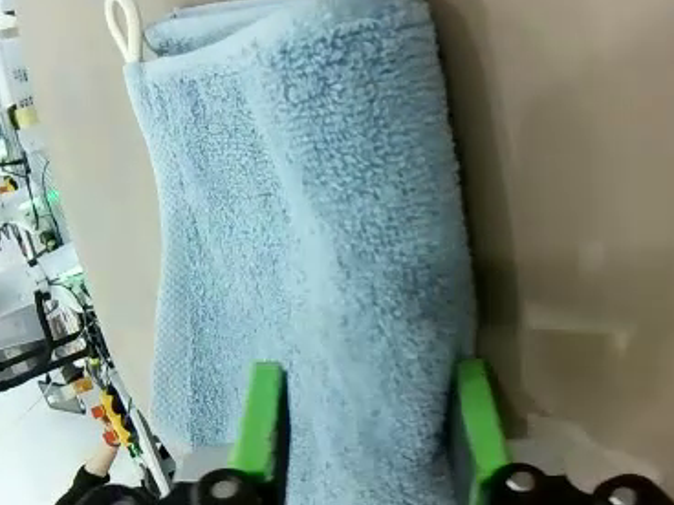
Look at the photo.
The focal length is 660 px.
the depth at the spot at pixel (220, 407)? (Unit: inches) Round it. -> Its depth is about 8 inches.
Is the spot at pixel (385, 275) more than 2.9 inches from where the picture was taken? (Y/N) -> Y
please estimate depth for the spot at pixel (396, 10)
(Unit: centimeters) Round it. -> The spot at pixel (396, 10) sits about 12 centimeters away.
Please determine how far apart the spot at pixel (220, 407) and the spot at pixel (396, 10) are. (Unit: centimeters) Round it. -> My estimate is 14 centimeters.
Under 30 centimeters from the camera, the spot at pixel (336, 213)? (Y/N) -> Y
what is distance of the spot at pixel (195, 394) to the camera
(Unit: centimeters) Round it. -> Estimated at 21 centimeters.
